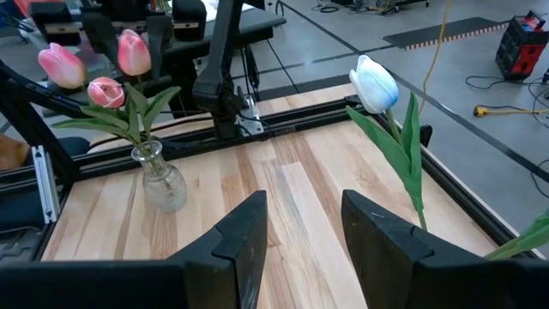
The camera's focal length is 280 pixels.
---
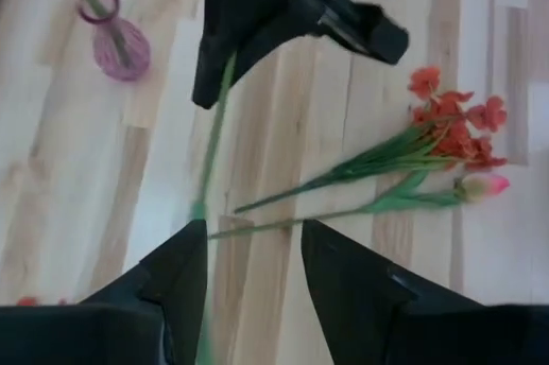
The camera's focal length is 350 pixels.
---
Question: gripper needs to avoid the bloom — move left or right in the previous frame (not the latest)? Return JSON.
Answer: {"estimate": "left"}

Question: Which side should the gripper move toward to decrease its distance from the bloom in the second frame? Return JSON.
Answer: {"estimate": "right"}

